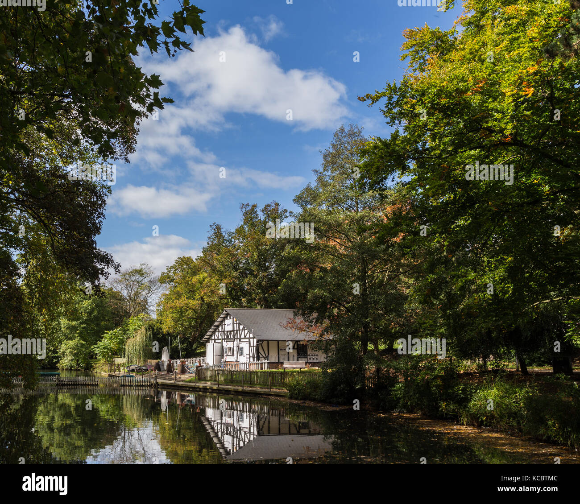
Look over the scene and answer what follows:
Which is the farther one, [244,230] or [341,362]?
[244,230]

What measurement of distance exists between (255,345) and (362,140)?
20.5m

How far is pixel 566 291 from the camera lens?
12477mm

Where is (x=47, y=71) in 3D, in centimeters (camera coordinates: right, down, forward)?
(-390, -291, 664)

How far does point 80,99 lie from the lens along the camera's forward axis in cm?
547

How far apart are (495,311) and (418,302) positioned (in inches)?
88.9

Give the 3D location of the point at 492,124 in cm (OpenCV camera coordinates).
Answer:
(488, -308, 993)

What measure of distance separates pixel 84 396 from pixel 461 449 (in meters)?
26.3

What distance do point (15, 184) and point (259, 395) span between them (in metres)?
19.5

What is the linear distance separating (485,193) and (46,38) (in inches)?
377

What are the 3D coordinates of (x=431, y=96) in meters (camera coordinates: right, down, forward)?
(3.57, -3.95, 10.45)

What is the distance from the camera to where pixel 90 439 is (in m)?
13.2

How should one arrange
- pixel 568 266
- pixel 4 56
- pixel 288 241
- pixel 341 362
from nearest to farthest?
pixel 4 56 < pixel 568 266 < pixel 341 362 < pixel 288 241

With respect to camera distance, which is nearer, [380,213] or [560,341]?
[560,341]

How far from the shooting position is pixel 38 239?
1213cm

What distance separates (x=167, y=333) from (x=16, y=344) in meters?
43.9

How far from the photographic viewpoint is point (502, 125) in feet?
32.2

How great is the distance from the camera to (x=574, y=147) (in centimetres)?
924

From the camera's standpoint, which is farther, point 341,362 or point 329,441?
point 341,362

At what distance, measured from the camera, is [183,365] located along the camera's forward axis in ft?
129

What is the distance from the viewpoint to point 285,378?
24.6 meters

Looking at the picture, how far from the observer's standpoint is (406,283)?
20562mm

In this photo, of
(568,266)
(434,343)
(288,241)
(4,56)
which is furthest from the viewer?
(288,241)
